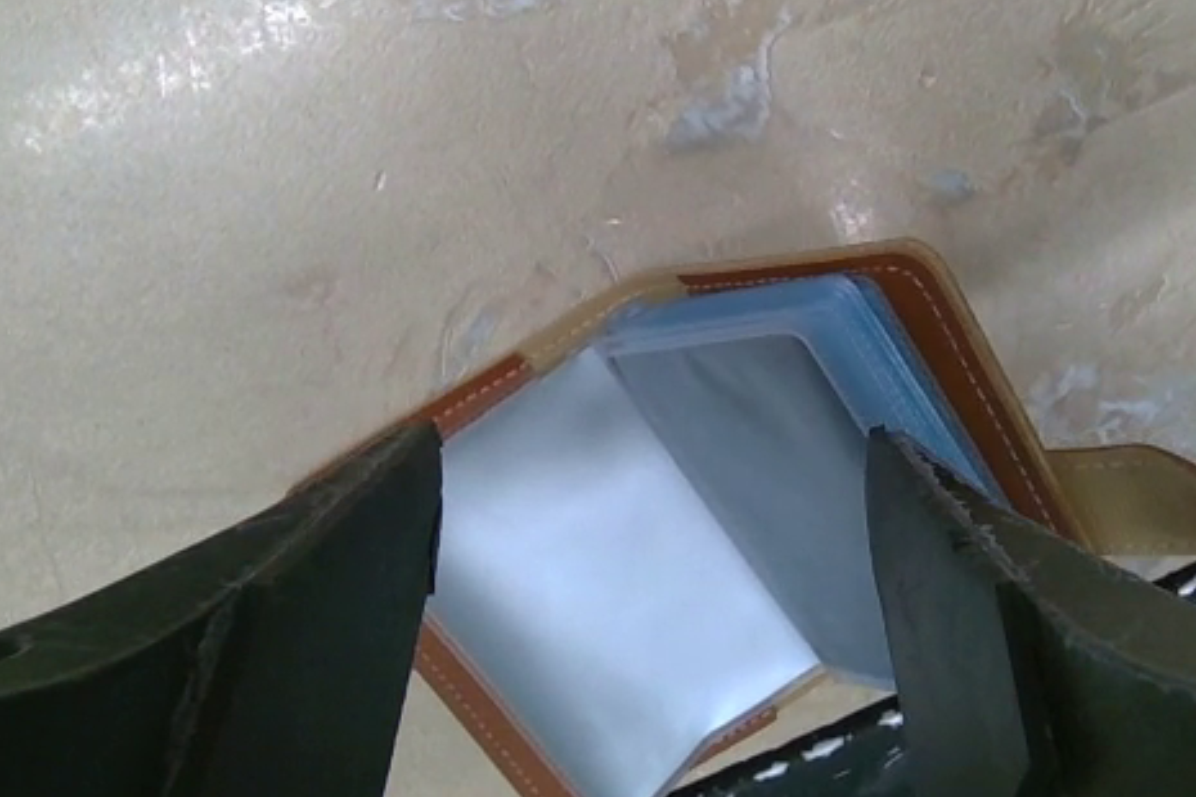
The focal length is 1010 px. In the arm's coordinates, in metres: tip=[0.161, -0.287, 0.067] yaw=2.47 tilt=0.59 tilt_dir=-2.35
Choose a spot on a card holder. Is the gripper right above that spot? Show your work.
Card holder: at (639, 582)
Where the gripper would land: (643, 359)
Error right in the picture: about -0.001 m
Error up in the picture: about -0.050 m
Picture right, in the arm's axes = (cos(yaw), sin(yaw)) = (cos(2.47), sin(2.47)) = (-0.783, 0.622)
Picture up, in the arm's axes = (-sin(yaw), cos(yaw)) = (-0.622, -0.783)
Move = error right * picture right + error up * picture up = -0.001 * (-0.783, 0.622) + (-0.050) * (-0.622, -0.783) = (0.032, 0.039) m
Goal = tip + move = (0.161, -0.287) + (0.032, 0.039) = (0.193, -0.248) m
Length of the move = sqrt(0.032^2 + 0.039^2) = 0.050 m
Lined up (within 0.02 m)? 0.050 >= 0.02, so no
